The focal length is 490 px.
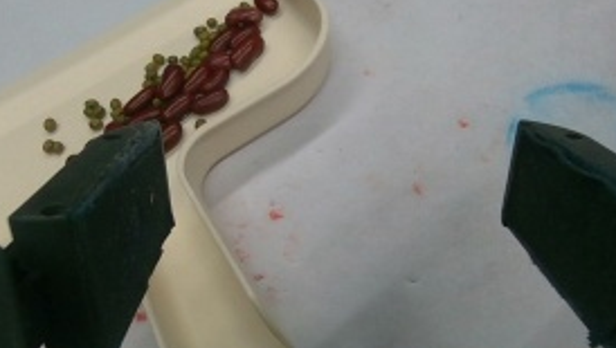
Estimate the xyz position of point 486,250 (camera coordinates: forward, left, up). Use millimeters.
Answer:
(138, -51, -22)

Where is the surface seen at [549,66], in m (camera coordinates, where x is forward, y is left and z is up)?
(0.168, -0.083, 0.037)

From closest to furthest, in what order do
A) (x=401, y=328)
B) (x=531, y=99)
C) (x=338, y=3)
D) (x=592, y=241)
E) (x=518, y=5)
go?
1. (x=592, y=241)
2. (x=401, y=328)
3. (x=531, y=99)
4. (x=518, y=5)
5. (x=338, y=3)

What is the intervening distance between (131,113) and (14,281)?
130 mm

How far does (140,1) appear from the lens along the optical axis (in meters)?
0.23

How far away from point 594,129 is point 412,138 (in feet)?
0.18

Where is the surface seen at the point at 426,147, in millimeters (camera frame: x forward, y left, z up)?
(160, -39, 9)

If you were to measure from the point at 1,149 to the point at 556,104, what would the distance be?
0.687 ft

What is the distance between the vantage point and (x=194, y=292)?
14.8 centimetres

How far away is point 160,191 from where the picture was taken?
0.10 metres

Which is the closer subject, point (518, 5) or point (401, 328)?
point (401, 328)

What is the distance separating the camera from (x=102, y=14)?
23.6 cm

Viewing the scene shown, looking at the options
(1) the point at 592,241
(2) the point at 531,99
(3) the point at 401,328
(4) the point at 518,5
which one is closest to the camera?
(1) the point at 592,241

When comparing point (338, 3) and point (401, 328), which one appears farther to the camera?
point (338, 3)

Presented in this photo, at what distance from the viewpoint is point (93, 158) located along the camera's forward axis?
3.57 inches

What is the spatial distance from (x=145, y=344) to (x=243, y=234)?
0.04 meters

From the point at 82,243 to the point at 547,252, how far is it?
83 mm

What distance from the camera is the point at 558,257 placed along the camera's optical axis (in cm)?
9.0

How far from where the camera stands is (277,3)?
8.14 inches

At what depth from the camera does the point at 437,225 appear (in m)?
0.14

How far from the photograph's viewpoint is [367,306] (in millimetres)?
135

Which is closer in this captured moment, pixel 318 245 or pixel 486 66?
pixel 318 245

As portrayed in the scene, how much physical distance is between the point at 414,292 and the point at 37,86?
0.18 metres
